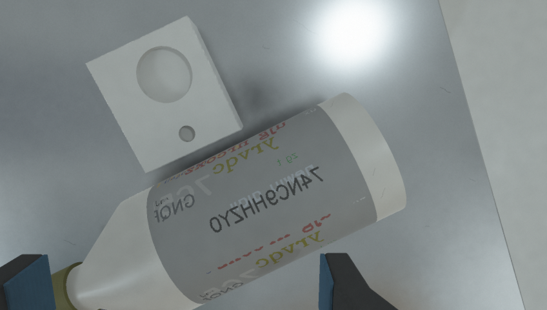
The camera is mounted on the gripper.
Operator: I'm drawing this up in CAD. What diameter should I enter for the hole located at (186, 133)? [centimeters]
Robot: ~0.9 cm
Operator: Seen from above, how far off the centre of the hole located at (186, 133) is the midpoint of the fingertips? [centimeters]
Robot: ~4.8 cm
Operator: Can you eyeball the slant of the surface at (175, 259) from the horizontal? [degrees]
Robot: ~7 degrees
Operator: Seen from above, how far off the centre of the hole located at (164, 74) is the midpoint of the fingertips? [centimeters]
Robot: ~8.0 cm
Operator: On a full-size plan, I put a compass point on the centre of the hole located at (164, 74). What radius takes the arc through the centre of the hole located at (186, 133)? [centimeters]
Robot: ~3.2 cm
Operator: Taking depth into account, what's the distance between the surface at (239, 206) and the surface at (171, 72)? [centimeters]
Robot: ~8.3 cm
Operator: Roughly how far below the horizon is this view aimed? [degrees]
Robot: ~80 degrees
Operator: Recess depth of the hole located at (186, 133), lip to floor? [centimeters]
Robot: ~0.6 cm
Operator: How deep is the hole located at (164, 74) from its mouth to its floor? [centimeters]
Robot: ~0.5 cm
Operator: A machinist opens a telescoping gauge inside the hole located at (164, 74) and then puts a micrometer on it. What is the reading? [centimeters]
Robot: ~2.9 cm
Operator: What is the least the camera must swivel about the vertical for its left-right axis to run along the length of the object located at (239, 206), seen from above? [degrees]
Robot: ~26 degrees
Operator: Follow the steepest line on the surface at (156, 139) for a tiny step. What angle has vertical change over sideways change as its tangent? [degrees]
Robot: ~0 degrees
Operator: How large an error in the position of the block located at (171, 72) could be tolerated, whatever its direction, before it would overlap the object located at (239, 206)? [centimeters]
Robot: ~0.6 cm
